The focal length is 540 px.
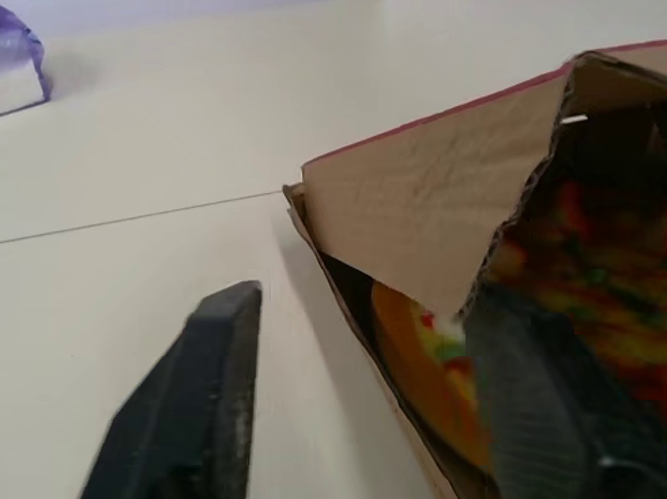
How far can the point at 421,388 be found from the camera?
0.17 m

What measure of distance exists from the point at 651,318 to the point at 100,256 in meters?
0.24

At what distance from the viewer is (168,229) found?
27.2cm

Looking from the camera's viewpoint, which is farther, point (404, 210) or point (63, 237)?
point (63, 237)

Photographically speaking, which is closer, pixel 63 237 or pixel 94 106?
pixel 63 237

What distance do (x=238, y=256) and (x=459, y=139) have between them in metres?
0.18

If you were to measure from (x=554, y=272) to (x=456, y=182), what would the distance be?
15.7cm

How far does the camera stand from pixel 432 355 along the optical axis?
0.18 m

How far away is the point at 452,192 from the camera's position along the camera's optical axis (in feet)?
0.27

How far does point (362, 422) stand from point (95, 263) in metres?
0.15

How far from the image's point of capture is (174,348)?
7.2 centimetres

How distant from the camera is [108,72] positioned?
0.46m

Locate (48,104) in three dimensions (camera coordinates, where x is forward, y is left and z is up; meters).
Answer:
(0.415, 0.224, 0.115)

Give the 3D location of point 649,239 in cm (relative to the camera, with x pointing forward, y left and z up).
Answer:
(23.1, -13.3, 0.4)

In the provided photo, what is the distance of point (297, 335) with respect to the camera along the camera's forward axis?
21.0 cm

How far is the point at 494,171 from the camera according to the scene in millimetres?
73

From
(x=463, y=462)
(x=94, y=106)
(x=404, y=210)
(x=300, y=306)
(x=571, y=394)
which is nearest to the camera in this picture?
(x=571, y=394)

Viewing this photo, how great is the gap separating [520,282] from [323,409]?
93 mm

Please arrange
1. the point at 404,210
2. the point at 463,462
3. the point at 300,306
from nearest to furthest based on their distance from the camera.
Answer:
the point at 404,210 < the point at 463,462 < the point at 300,306

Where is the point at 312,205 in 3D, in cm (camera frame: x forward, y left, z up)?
(19.4, 0.8, 1.6)

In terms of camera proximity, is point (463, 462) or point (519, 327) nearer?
point (519, 327)

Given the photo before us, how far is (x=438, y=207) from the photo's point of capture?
0.285 ft
